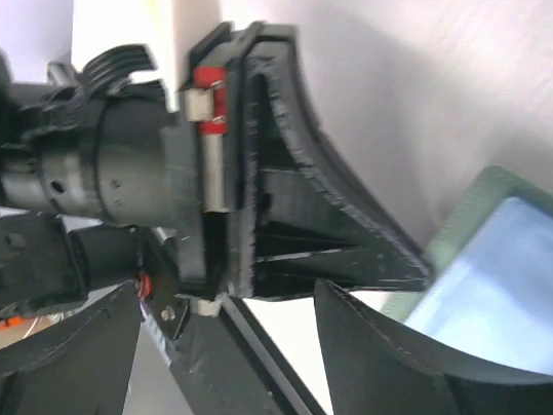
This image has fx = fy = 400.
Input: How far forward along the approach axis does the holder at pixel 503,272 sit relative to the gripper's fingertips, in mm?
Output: roughly 8 mm
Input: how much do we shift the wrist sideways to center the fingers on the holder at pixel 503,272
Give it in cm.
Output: 11.2 cm to the right
